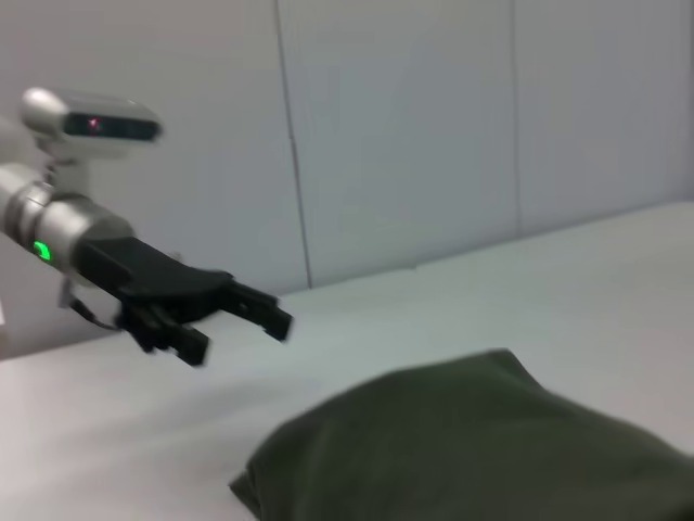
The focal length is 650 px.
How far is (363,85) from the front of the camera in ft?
3.131

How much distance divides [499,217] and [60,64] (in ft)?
2.286

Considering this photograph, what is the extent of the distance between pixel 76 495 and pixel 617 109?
106.5 centimetres

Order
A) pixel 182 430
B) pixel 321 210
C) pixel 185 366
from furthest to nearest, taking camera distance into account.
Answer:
pixel 321 210 > pixel 185 366 > pixel 182 430

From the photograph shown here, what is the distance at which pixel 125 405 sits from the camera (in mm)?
578

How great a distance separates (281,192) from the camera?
0.936 metres

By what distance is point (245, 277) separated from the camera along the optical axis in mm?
941

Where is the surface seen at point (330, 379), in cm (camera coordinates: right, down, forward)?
(-2.0, 10.4, 58.0)

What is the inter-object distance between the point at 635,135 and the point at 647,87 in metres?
0.085

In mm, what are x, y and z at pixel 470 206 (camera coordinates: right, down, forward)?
(193, -91, 1082)

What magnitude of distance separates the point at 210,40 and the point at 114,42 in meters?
0.118

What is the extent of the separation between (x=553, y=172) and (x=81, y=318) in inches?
30.98

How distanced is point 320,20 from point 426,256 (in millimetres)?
373

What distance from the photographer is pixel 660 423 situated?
44.5 cm

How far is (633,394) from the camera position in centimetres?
49.0

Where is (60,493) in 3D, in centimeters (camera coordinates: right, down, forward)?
(-19.8, 15.6, 44.8)

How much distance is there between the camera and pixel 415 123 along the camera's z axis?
100.5cm

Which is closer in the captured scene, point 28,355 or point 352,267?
point 28,355

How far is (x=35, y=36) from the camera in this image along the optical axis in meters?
0.770

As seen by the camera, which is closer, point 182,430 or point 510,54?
point 182,430

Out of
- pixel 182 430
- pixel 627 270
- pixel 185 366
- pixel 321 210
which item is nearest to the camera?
pixel 182 430

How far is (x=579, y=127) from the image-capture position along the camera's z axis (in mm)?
1143

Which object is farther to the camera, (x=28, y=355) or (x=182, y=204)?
(x=182, y=204)
